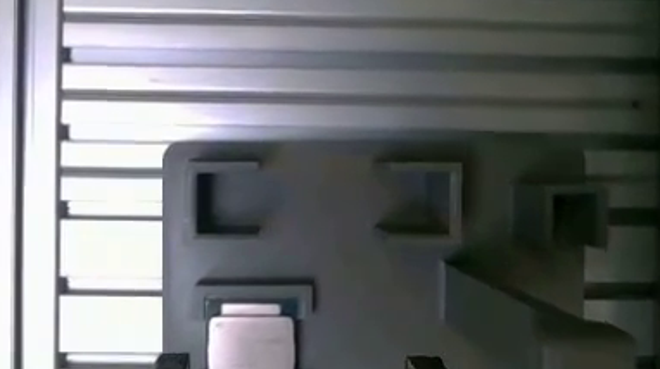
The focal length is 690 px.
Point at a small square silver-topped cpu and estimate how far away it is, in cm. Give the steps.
Location: (251, 349)
Endpoints: (208, 358), (294, 358)
Apparent size = 294 - 208 = 86 px
Physical size ≈ 4.2 cm
Depth = focal length * physical size / apparent size = 690 * 4.2 / 86 = 33.7 cm
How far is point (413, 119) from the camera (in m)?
0.355
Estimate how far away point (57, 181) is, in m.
0.354
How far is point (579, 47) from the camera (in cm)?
35.5
